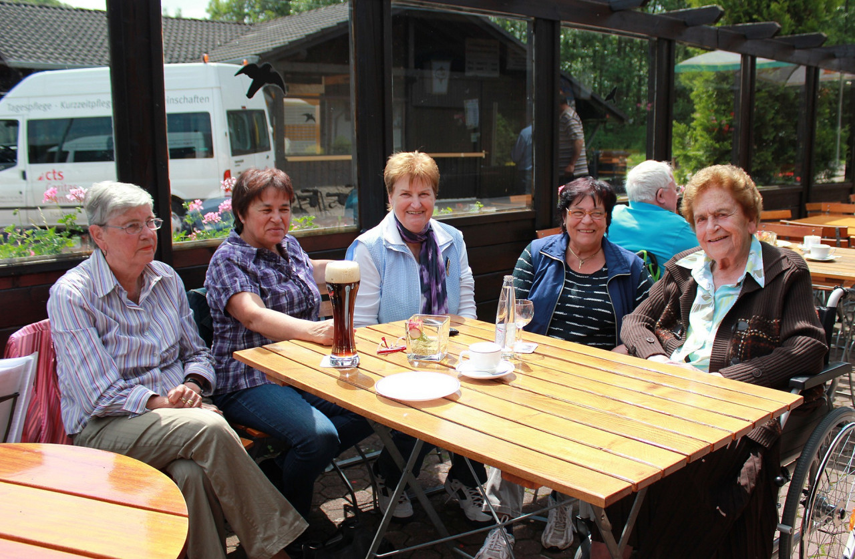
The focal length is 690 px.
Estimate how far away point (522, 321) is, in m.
2.275
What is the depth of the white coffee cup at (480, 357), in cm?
206.6
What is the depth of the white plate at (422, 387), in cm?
195.7
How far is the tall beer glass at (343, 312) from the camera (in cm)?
220.5
